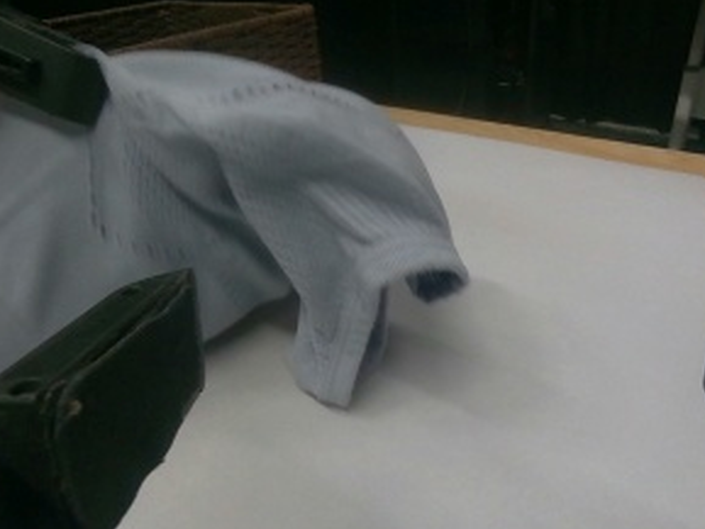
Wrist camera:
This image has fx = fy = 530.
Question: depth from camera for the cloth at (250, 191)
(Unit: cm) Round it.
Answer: It's roughly 21 centimetres from the lens.

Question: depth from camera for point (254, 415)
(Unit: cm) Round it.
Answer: It's roughly 25 centimetres from the lens.

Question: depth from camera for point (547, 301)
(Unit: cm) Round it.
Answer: It's roughly 29 centimetres from the lens.

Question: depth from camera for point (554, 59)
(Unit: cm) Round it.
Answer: It's roughly 181 centimetres from the lens.

